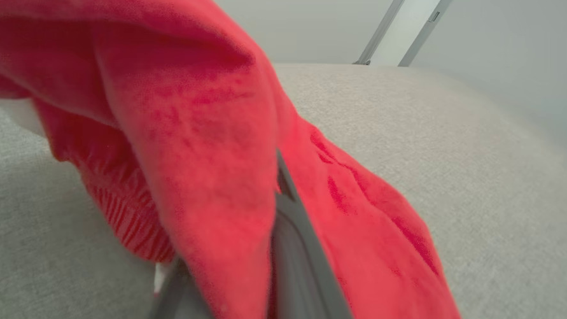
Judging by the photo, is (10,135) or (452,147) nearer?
(10,135)

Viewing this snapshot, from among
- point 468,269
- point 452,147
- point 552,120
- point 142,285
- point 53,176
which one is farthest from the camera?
point 552,120

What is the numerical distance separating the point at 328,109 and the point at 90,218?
0.789ft

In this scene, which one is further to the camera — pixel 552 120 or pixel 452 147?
pixel 552 120

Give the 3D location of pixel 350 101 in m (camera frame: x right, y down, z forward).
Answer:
(0.077, -0.067, 0.366)

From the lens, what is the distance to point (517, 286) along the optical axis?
22.3 centimetres

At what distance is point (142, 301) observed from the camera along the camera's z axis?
0.122 meters

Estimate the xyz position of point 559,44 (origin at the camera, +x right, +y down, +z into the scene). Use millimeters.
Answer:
(682, -283, 783)

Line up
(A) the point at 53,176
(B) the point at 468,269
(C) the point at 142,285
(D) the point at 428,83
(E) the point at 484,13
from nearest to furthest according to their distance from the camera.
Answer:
(C) the point at 142,285
(A) the point at 53,176
(B) the point at 468,269
(D) the point at 428,83
(E) the point at 484,13

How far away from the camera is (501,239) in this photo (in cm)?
26.1

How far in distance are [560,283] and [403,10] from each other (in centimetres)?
103.8

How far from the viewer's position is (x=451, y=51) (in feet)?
3.303

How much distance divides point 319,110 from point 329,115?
12mm

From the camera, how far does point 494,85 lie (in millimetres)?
915

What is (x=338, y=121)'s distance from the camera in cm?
30.5

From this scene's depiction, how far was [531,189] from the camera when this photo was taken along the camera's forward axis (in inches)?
14.15

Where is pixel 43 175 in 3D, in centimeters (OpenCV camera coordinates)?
(-12.1, 0.9, 14.6)

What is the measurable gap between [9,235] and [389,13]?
1.152m

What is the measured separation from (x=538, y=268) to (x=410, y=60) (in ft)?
3.265

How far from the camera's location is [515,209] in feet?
1.007

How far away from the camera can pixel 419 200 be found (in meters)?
0.253

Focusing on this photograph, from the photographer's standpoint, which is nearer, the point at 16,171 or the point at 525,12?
the point at 16,171

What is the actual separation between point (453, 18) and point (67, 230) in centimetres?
116.5
